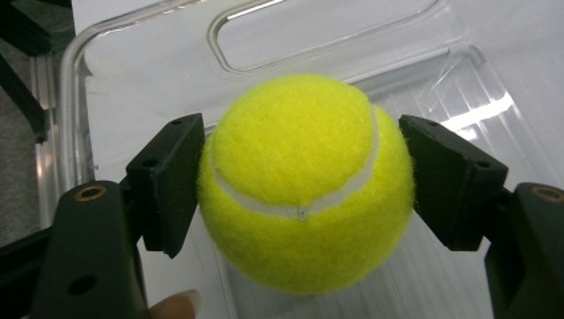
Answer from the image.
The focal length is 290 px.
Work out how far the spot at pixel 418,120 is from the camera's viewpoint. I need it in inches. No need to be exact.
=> roughly 4 inches
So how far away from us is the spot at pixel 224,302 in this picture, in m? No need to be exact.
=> roughly 0.12 meters
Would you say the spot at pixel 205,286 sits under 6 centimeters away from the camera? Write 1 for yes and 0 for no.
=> 0
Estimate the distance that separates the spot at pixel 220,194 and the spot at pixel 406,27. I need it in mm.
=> roughly 133 millimeters
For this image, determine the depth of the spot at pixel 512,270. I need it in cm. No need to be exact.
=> roughly 7 centimeters
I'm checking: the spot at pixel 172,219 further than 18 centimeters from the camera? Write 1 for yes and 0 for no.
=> 0
